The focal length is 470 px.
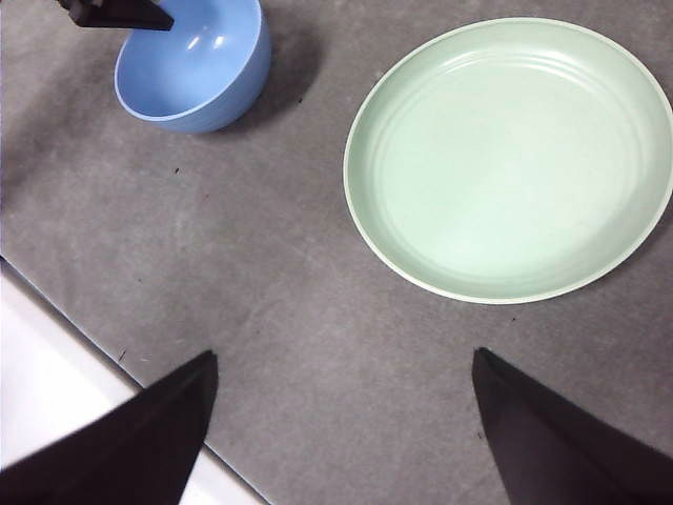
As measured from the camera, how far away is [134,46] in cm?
39.3

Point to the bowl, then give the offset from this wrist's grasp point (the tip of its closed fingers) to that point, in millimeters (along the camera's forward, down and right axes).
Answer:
(195, 63), offset (301, -196, -134)

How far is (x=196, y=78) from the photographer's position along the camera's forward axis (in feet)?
1.387

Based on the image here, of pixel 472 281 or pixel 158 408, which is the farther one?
pixel 472 281

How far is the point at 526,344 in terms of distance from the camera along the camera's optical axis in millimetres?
284

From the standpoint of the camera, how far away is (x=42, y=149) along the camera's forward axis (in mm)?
470

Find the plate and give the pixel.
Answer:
(515, 158)

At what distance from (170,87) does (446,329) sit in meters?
0.307

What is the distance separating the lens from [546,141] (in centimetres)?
31.8

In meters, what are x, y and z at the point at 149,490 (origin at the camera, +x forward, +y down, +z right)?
(0.089, 0.045, -0.036)

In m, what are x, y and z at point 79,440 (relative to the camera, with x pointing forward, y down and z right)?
(0.080, 0.032, -0.045)

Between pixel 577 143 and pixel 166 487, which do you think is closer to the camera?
pixel 166 487

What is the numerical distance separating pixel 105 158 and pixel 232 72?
0.143 meters

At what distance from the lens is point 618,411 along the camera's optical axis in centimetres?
25.9

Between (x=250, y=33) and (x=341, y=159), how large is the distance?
0.460 feet

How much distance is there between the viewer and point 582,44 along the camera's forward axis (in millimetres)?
315

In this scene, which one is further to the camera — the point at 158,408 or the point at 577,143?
the point at 577,143

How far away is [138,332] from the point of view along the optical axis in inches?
14.51

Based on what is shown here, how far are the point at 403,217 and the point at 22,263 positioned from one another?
34.7 cm
